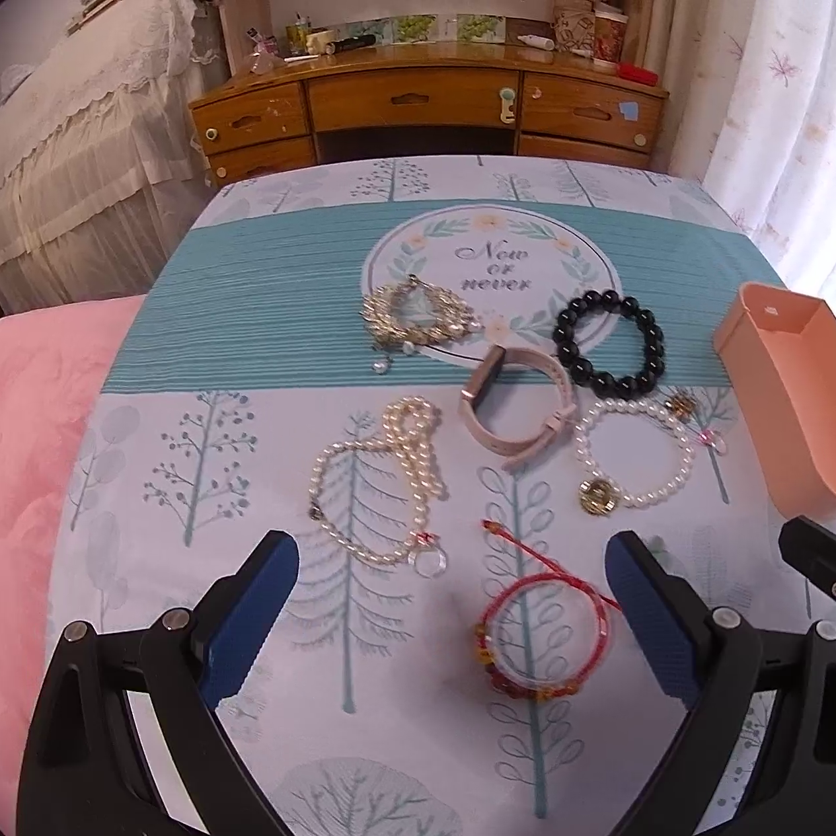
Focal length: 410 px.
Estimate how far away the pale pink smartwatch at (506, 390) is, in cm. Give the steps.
True span ≈ 5.7 cm
Opposite edges: (480, 364), (555, 438)
Span in the image = √((555 - 480)² + (438 - 364)²) = 105 px
Depth = focal length × true span / span in the image = 410 × 5.7 / 105 = 22.3 cm
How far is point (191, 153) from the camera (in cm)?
79.9
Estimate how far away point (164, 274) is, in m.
0.324
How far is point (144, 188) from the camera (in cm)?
74.4
